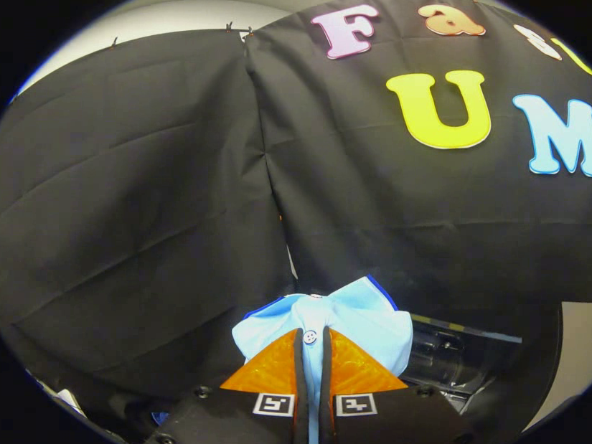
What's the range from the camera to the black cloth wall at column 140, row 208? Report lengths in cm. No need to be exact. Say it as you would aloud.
fifty-nine centimetres

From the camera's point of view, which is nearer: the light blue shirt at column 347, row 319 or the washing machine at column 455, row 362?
the light blue shirt

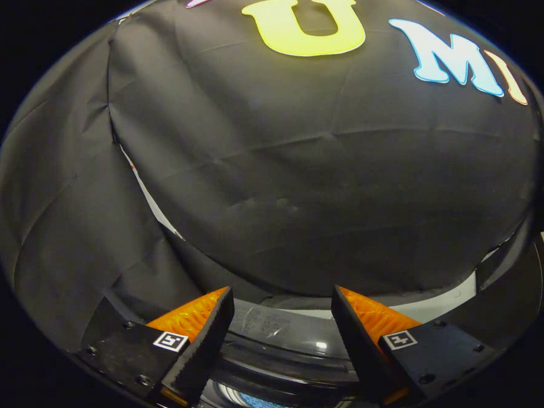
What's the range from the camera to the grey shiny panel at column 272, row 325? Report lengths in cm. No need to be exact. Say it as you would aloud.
twenty-six centimetres

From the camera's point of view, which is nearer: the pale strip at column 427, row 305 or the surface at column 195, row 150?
the surface at column 195, row 150

